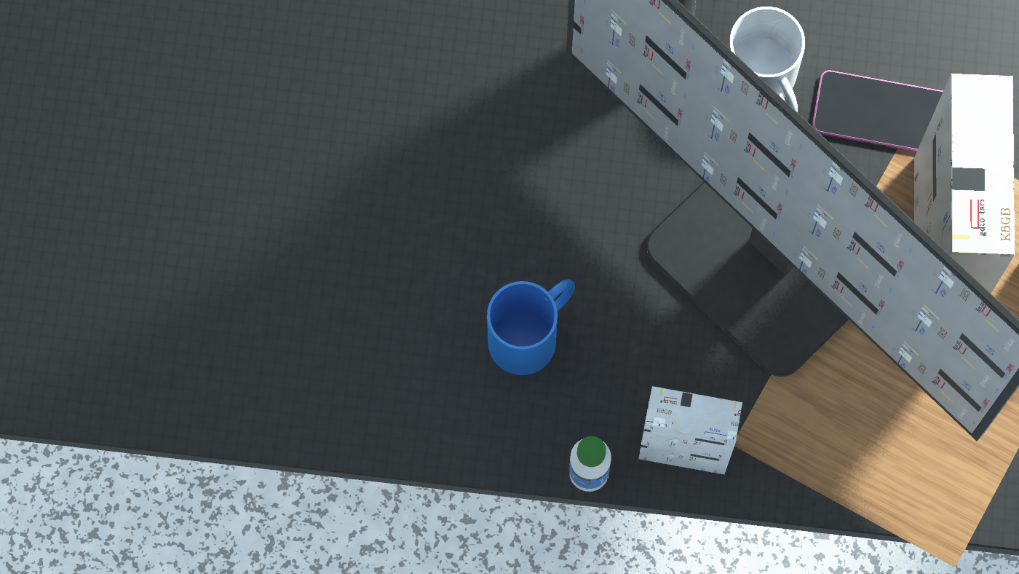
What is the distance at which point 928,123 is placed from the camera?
3.091m

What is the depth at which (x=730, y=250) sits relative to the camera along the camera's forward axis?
3050 millimetres

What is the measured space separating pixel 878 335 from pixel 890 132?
29.3cm

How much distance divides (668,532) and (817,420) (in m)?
0.844

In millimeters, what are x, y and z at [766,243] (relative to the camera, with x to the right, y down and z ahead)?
(276, -47, 3009)

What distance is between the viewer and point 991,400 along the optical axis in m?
2.765

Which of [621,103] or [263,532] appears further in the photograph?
[263,532]

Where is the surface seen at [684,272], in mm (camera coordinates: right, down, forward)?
(191, -16, 3044)

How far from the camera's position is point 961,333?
2.684 m

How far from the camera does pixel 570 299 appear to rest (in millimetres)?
3046

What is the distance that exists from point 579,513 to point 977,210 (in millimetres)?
1173

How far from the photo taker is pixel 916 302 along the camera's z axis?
272.3 cm

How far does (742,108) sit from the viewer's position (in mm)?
2698

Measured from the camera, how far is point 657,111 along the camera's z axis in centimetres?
292.5

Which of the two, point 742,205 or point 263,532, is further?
point 263,532

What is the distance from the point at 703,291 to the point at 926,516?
0.340 metres

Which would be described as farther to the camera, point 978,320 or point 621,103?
point 621,103

